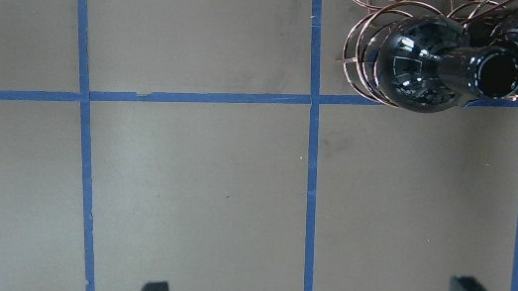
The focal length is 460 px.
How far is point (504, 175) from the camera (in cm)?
50.7
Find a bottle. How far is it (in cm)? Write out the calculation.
Position in the image: (427, 67)
Edge pixels: (432, 111), (461, 25)
Size in the image = √((461 − 432)² + (111 − 25)²) = 91 px
Real size ≈ 6.4 cm
Depth = focal length × real size ÷ size in the image = 460 × 6.4 ÷ 91 = 32.4 cm
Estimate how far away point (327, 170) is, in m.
0.501
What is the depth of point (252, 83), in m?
0.487
